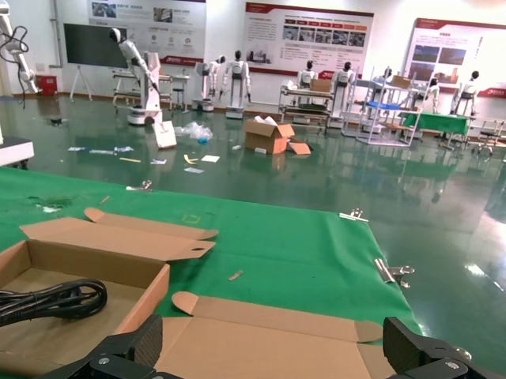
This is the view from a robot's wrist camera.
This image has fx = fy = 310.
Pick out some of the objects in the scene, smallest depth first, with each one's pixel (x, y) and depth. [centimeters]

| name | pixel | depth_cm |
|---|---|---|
| brown cardboard box | [220, 339] | 40.7 |
| black coiled cable | [84, 298] | 42.6 |
| open cardboard box | [130, 255] | 48.3 |
| metal binder clip | [394, 274] | 60.1 |
| white humanoid robot | [13, 150] | 276.6 |
| brown cardboard box | [273, 139] | 427.7 |
| clear plastic bag | [195, 131] | 507.9 |
| brown cardboard box | [398, 81] | 546.4 |
| white humanoid robot | [149, 112] | 558.9 |
| white humanoid robot | [467, 91] | 593.6 |
| white wall poster | [450, 50] | 600.4 |
| white metal rack | [378, 118] | 624.3 |
| white humanoid robot | [341, 78] | 641.0 |
| white humanoid robot | [239, 69] | 657.2 |
| white metal rack | [322, 114] | 658.4 |
| white wall poster | [280, 39] | 660.5 |
| brown cardboard box | [316, 84] | 661.2 |
| white wall poster | [173, 29] | 671.2 |
| white humanoid robot | [209, 73] | 685.9 |
| red box | [47, 84] | 713.9 |

